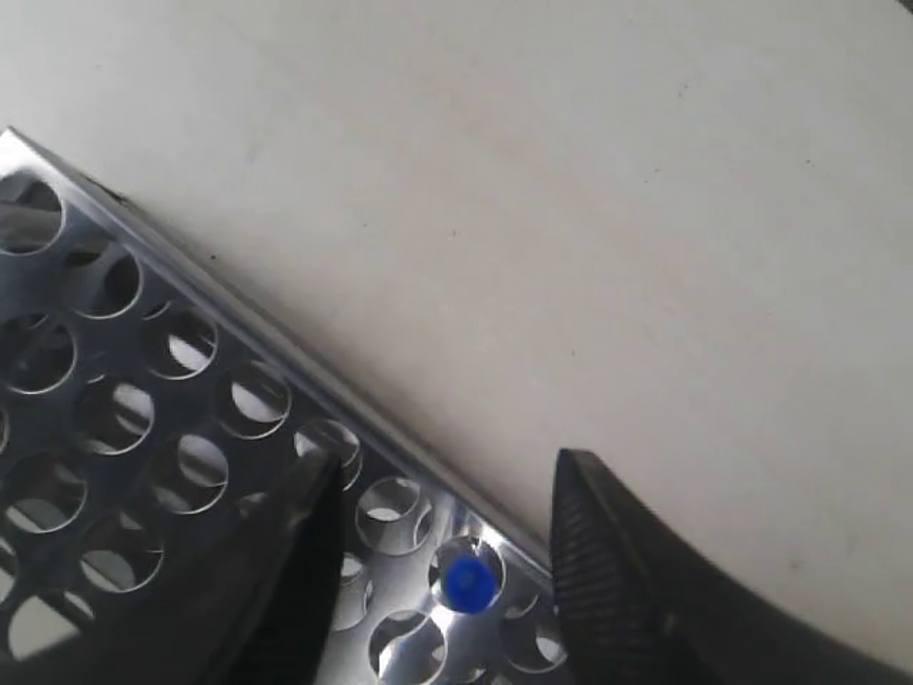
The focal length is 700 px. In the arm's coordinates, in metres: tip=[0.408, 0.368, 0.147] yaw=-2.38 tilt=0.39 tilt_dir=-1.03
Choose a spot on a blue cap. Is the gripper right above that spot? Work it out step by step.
Blue cap: at (471, 585)
Going straight down, the gripper lands at: (409, 400)
Error right in the image ~ 0.010 m
Error up in the image ~ -0.030 m
Image right, in the arm's axes = (cos(yaw), sin(yaw)) = (cos(-2.38), sin(-2.38)) = (-0.724, -0.690)
Image up, in the arm's axes = (-sin(yaw), cos(yaw)) = (0.690, -0.724)
Move = error right * image right + error up * image up = 0.010 * (-0.724, -0.690) + (-0.030) * (0.690, -0.724) = (-0.028, 0.015) m
Goal = tip + move = (0.408, 0.368) + (-0.028, 0.015) = (0.380, 0.383) m
Distance to move = sqrt((-0.028)**2 + 0.015**2) = 0.032 m
Lined up (within 0.02 m)? 0.032 >= 0.02, so no
